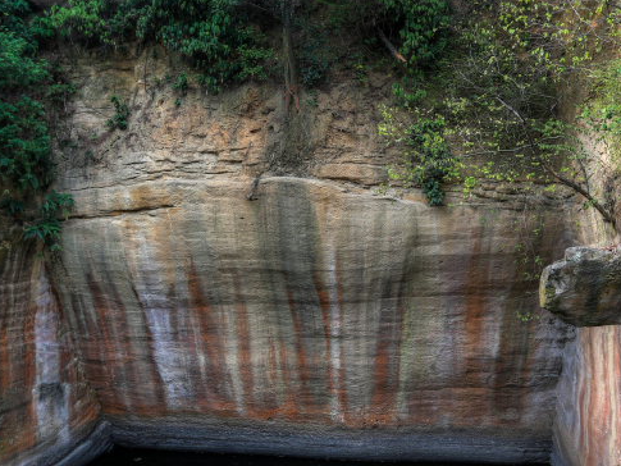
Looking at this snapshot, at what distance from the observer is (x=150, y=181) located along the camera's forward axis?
27.1ft

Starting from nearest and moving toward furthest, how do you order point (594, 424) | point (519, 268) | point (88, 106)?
point (594, 424), point (519, 268), point (88, 106)

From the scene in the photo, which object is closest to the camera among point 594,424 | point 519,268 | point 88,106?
point 594,424

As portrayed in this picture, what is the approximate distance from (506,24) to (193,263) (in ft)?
16.9

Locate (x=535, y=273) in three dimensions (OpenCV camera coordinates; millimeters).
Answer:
(2921, 529, 7433)

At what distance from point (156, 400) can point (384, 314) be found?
152 inches

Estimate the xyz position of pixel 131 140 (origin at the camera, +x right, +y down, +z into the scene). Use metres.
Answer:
(-2.47, -1.28, 8.52)

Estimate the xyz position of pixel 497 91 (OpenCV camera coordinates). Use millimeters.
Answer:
(2266, -1692, 7057)

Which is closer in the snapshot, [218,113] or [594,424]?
[594,424]

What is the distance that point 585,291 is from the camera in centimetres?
422

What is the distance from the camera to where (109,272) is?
28.1ft

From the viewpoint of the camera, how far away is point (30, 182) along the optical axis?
8204mm

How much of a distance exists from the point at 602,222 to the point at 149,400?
6943mm

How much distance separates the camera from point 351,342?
324 inches

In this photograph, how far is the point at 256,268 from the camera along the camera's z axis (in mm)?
8088

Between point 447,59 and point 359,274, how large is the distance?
3.05 meters

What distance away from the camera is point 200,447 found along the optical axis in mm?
9312

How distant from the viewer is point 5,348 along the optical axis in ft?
26.1

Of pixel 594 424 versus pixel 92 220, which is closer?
pixel 594 424

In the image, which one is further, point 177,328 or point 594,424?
point 177,328

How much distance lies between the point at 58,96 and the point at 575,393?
8161 mm

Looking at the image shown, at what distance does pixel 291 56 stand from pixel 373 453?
583 cm

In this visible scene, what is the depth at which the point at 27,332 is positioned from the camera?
8367 mm
